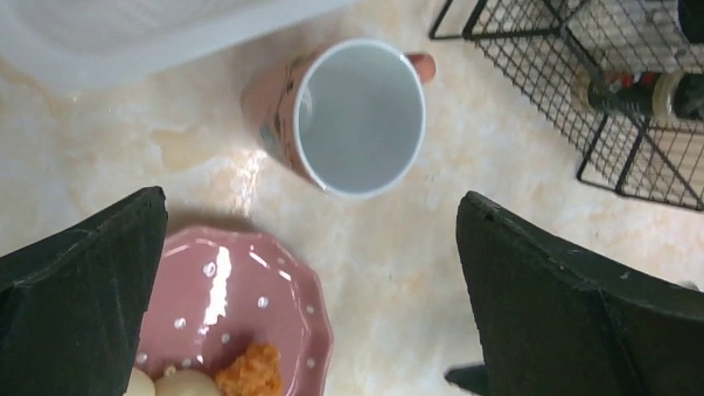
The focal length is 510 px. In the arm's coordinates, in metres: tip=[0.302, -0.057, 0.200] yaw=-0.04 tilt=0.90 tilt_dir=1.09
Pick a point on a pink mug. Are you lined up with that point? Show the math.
Pink mug: at (333, 106)
Going straight down, the gripper lands at: (164, 149)
Error right in the image ≈ 0.102 m
Error up in the image ≈ 0.026 m
Image right, in the arm's axes = (cos(yaw), sin(yaw)) = (cos(-0.04), sin(-0.04)) = (0.999, -0.040)
Image up, in the arm's axes = (-sin(yaw), cos(yaw)) = (0.040, 0.999)
Move = error right × image right + error up × image up = 0.102 × (0.999, -0.040) + 0.026 × (0.040, 0.999) = (0.103, 0.022) m
Goal = tip + move = (0.302, -0.057) + (0.103, 0.022) = (0.405, -0.035) m
Distance to move = √(0.103² + 0.022²) = 0.105 m
Lined up (within 0.02 m)? 0.105 ≥ 0.02, so no
